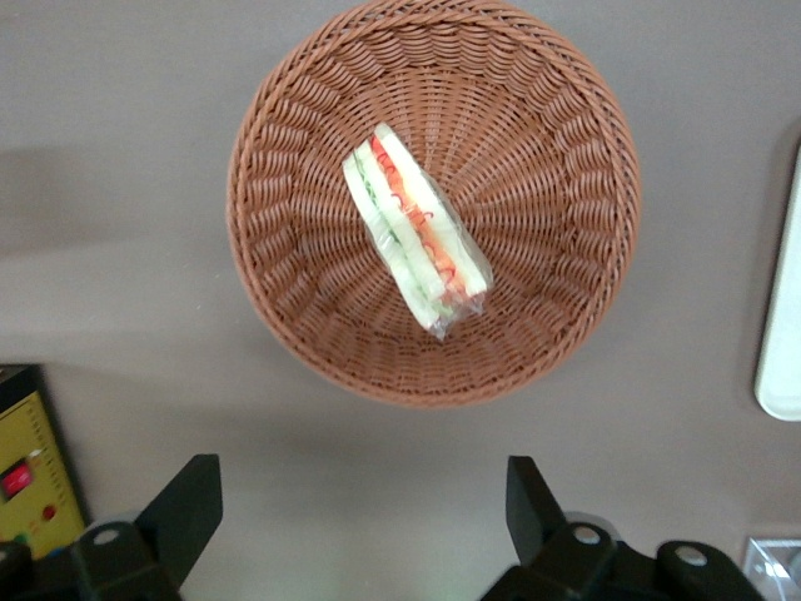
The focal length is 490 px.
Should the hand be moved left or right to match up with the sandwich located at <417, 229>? right
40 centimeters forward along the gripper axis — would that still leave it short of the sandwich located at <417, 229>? no
